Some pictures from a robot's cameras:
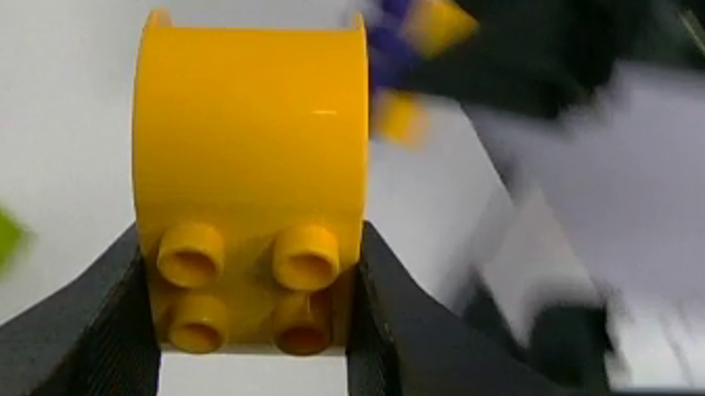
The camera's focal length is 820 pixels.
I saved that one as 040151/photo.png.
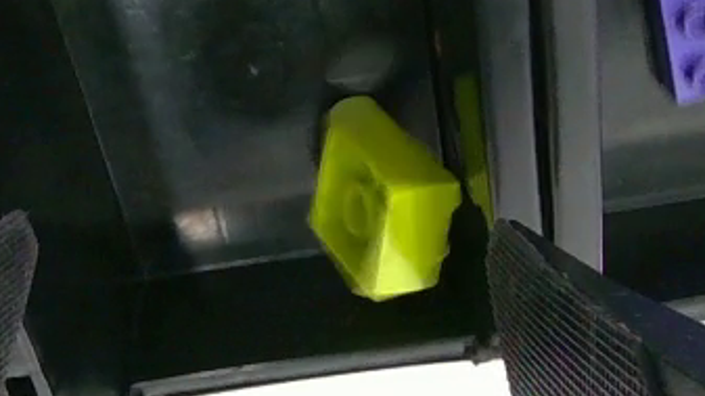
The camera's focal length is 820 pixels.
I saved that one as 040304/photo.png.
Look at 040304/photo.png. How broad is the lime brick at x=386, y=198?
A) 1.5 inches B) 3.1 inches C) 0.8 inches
A
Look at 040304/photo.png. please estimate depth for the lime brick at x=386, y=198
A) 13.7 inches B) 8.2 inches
B
